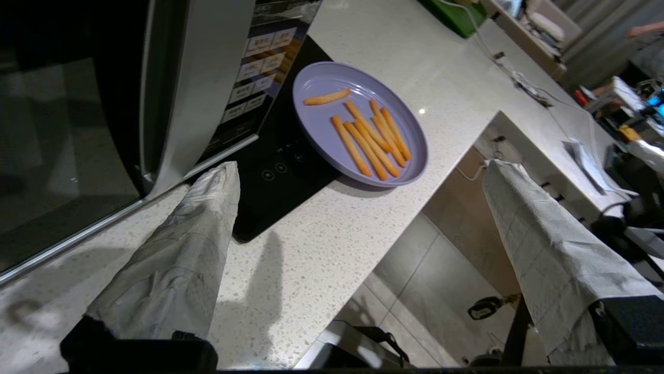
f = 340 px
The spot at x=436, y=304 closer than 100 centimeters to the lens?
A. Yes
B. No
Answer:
B
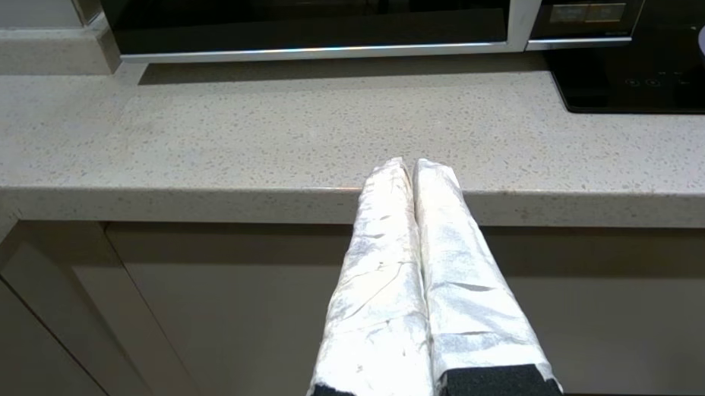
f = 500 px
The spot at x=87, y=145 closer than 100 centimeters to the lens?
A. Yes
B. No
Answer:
A
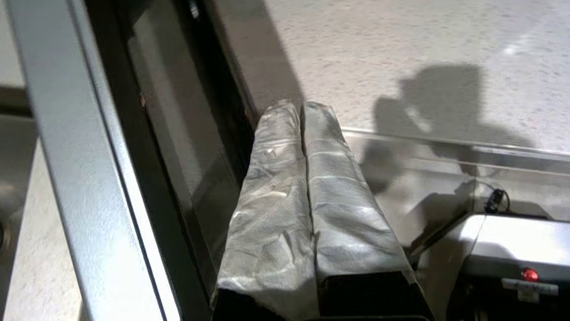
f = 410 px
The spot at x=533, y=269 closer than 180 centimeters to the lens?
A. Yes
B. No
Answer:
A
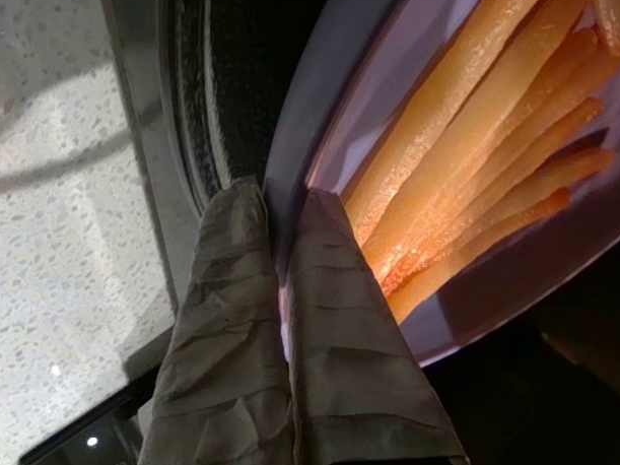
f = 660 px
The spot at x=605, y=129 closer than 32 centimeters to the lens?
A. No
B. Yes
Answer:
B
